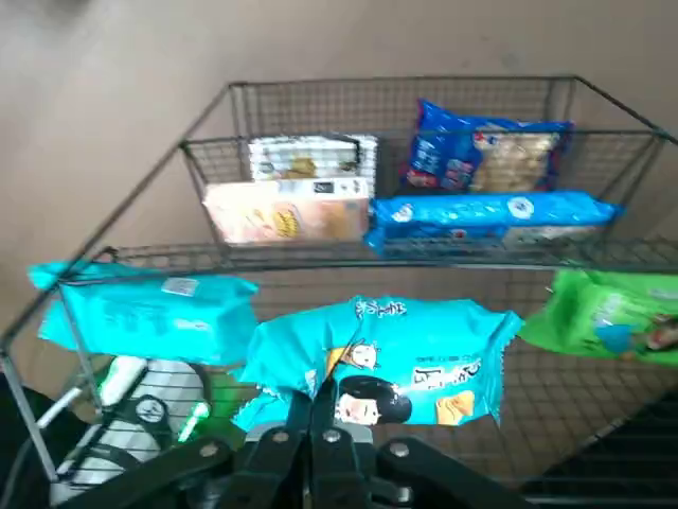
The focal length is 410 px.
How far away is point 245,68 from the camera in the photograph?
0.522 meters

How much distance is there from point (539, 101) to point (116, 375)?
0.769 metres

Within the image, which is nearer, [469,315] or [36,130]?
[469,315]

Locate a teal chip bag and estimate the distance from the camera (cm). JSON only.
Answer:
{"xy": [372, 365], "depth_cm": 14.9}

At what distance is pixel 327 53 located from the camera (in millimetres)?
510

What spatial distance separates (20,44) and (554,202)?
664 millimetres

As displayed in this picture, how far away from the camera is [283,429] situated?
111 millimetres

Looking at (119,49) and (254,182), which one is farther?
(119,49)

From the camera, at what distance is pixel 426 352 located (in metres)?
0.150

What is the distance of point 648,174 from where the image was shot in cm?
54.7

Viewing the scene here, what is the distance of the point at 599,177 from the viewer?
549 mm

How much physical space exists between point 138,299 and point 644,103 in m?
0.612

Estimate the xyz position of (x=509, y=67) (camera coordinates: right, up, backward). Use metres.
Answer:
(0.209, 0.235, -0.506)

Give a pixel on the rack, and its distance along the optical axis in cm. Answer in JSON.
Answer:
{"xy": [403, 248], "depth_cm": 40.7}

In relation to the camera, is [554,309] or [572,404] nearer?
[554,309]

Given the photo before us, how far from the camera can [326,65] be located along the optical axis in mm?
516

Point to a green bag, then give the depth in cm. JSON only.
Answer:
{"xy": [604, 319], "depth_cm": 20.9}

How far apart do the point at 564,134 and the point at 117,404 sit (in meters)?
0.741

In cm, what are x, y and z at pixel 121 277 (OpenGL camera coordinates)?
(-11.6, -1.1, -21.5)

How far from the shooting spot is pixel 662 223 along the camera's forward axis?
0.572 metres
